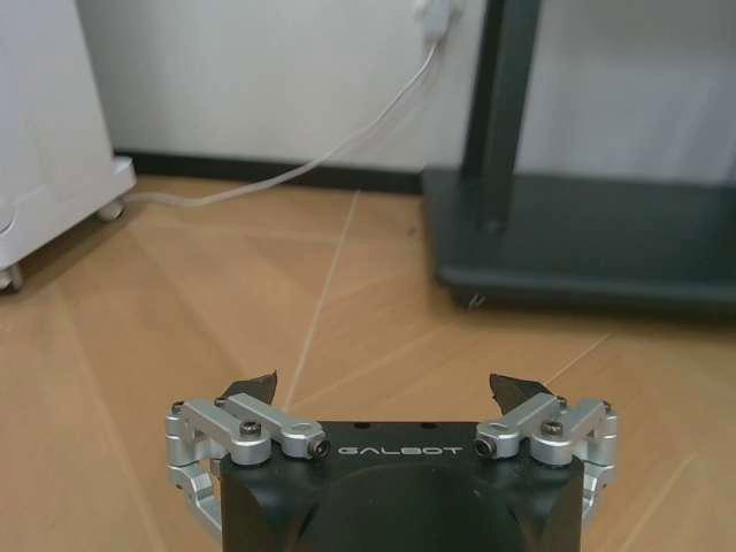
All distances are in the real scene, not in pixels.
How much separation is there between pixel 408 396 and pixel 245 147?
2.322 feet

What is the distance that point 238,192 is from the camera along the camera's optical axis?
37.64 inches

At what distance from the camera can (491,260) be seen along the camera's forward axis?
57.6cm

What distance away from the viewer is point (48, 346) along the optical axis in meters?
0.53

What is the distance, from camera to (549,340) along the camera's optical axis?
1.890ft

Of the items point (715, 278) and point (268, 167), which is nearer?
point (715, 278)

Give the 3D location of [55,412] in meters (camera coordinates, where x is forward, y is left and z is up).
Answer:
(0.445, 0.306, -0.132)

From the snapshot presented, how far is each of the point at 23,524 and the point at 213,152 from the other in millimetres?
794

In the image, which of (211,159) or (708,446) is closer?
(708,446)

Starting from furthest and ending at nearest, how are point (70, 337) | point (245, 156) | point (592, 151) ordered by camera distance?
1. point (245, 156)
2. point (592, 151)
3. point (70, 337)

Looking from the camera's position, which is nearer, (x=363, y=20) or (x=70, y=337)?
(x=70, y=337)

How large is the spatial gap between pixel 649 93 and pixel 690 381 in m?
0.58

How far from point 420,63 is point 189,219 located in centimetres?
52.8

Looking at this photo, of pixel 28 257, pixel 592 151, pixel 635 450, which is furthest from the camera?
pixel 592 151

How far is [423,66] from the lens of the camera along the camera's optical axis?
84.8cm

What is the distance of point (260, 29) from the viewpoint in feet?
2.80

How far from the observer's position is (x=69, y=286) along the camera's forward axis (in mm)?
635

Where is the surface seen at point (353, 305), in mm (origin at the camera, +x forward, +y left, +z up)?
(628, 13, -35)

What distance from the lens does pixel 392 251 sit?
77.2 cm

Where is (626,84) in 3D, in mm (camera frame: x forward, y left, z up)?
(834, -492, 367)

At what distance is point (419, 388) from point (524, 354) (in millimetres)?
150

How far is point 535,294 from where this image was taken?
0.54 meters

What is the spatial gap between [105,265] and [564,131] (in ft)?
2.83
